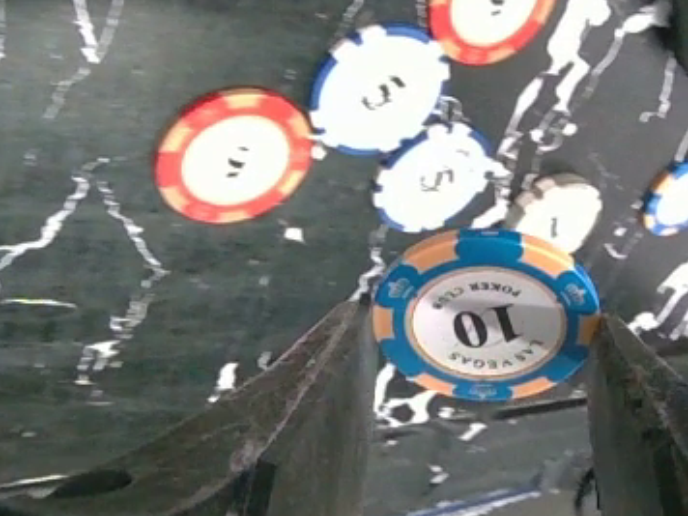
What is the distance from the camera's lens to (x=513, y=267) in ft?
0.44

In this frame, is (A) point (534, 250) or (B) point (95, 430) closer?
(A) point (534, 250)

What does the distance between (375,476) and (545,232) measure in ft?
0.46

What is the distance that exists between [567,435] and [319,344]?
1.140ft

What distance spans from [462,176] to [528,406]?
6.80 inches

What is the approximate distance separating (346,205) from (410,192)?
0.066ft

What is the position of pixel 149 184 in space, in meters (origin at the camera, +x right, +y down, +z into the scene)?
(-0.047, -0.019, 0.218)

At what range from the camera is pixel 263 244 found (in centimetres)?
24.8

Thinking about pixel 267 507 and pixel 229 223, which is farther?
pixel 229 223

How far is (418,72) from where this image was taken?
0.737 feet

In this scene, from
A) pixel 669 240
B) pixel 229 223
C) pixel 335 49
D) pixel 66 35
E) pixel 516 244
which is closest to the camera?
pixel 516 244

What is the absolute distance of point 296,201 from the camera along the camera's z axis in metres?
0.24

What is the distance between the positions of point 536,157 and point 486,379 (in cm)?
14.1

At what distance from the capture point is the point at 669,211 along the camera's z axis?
0.33 meters

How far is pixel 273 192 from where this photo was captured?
0.23 metres

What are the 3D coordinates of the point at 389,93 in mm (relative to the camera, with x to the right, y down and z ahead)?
(13, -45, 226)

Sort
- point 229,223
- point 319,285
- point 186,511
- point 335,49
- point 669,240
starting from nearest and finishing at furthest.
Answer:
point 186,511 → point 335,49 → point 229,223 → point 319,285 → point 669,240

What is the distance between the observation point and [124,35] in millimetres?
188

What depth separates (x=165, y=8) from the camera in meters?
0.19

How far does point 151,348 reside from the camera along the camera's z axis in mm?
258

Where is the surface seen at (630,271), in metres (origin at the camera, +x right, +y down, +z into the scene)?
(0.125, 0.006, 0.352)

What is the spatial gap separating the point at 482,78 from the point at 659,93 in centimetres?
8.1

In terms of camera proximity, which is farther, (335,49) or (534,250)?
(335,49)
